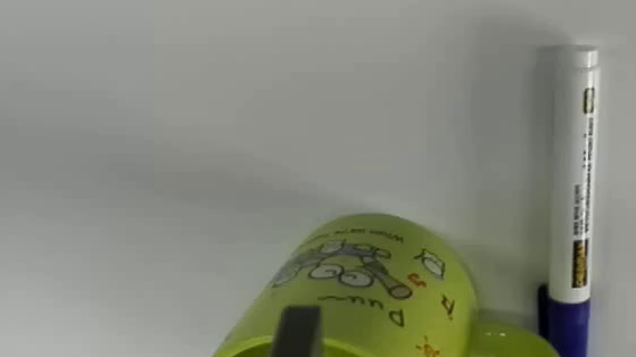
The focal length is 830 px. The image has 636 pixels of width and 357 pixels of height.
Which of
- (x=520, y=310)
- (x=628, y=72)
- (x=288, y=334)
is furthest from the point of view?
(x=520, y=310)

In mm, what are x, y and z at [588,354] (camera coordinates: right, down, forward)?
(112, 72, 332)

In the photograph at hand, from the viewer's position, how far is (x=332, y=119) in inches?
12.81

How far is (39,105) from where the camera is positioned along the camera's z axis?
36.0 centimetres

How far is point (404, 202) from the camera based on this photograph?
0.330 meters

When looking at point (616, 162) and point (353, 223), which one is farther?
point (353, 223)

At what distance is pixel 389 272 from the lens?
0.289 meters

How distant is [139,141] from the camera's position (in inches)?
13.90

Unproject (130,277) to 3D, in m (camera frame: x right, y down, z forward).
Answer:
(-0.083, 0.045, 0.381)

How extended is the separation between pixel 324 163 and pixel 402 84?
4.6 cm

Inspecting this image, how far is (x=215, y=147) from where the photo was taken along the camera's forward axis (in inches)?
13.55

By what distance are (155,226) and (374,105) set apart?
0.115m

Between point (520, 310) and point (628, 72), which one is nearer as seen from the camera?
point (628, 72)

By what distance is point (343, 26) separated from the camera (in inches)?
12.22

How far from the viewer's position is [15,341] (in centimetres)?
41.6

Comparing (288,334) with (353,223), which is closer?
(288,334)

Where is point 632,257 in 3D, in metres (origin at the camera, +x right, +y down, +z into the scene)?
(0.121, 0.030, 0.311)

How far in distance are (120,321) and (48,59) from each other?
0.402 feet

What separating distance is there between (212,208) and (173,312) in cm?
5.9

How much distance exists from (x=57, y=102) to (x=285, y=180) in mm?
99

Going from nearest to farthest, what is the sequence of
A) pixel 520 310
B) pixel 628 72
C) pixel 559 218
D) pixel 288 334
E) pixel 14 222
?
pixel 288 334, pixel 628 72, pixel 559 218, pixel 520 310, pixel 14 222

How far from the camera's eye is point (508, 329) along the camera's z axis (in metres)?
0.318
